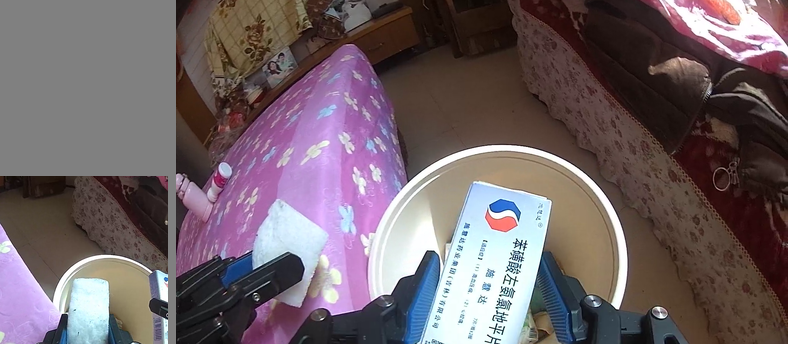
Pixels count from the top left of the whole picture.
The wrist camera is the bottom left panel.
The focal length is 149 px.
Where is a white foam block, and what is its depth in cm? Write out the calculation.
Location: (89, 315)
Edges: (68, 316), (109, 318)
Span in the image = √((109 - 68)² + (318 - 316)²) = 41 px
Physical span ≈ 2.9 cm
Distance = focal length · physical span / span in the image = 149 · 2.9 / 41 = 10.5 cm
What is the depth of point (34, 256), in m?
0.777
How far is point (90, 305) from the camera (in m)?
0.107
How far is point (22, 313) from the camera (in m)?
0.150
